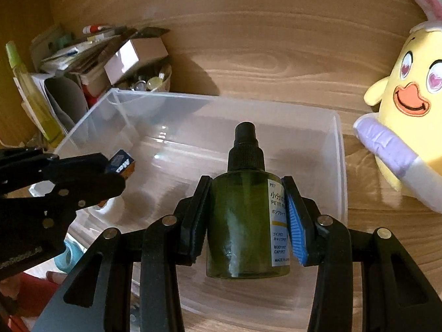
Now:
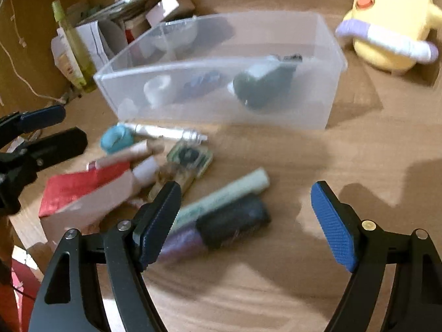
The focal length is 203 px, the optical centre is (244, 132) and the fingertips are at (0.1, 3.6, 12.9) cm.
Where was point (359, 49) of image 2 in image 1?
[383, 168]
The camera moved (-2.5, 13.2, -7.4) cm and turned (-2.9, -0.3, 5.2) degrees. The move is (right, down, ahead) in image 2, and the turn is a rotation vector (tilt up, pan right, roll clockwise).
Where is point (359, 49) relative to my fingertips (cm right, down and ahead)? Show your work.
Same point in image 1: (383, 168)
Lens distortion: too large to triangulate
Depth by eye ≈ 24.4 cm
Right of the camera ≈ 16.7 cm
Down from the camera ≈ -12.0 cm
Offset = (right, down, depth) - fingertips = (16.7, -12.0, 24.4) - (0.1, 3.6, 12.9) = (16.6, -15.6, 11.5) cm
If I closed now, would that point be between the fingertips? no
